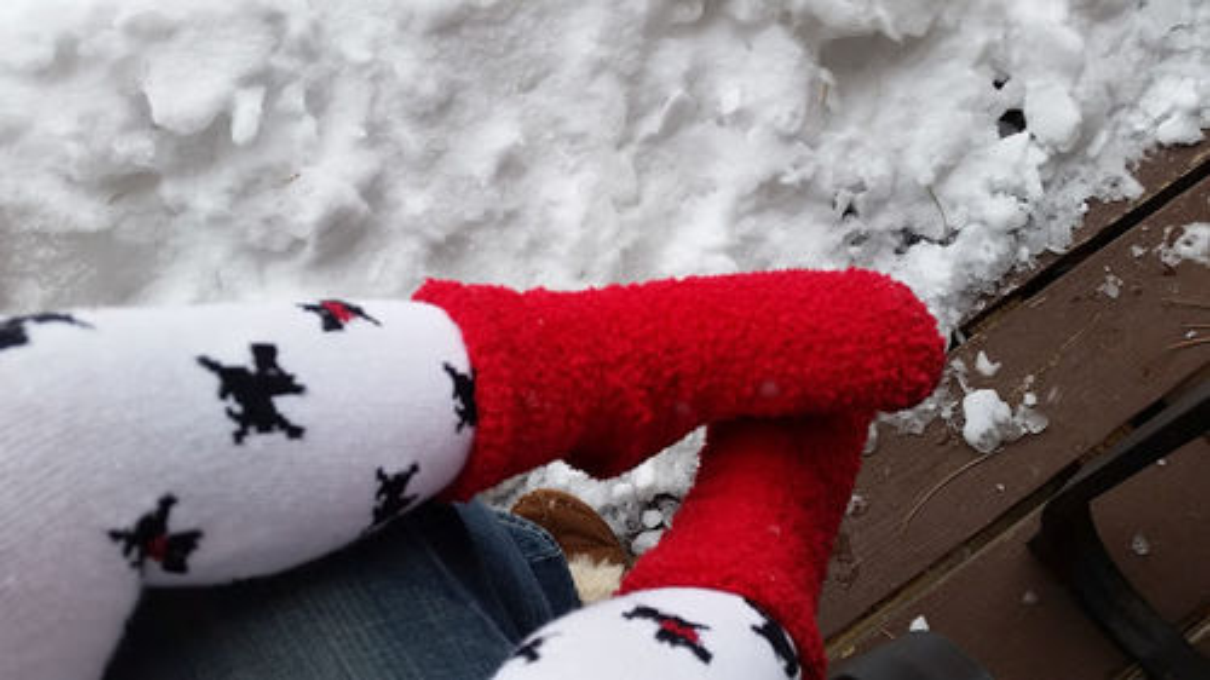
Along the camera's viewing axis, the red fuzzy sock at pixel (x=676, y=359) is 72.7 cm out.
From where the picture was taken, point (x=1012, y=98) is about 90.9 cm away.
The distance from the red fuzzy sock at pixel (x=676, y=359) to point (x=995, y=267) is 23.3 cm.
Point (x=920, y=192) appears at a camera distance of 90.5 cm.
The direct distance between point (x=799, y=291) and point (x=920, y=192) works out to 17.9 cm.
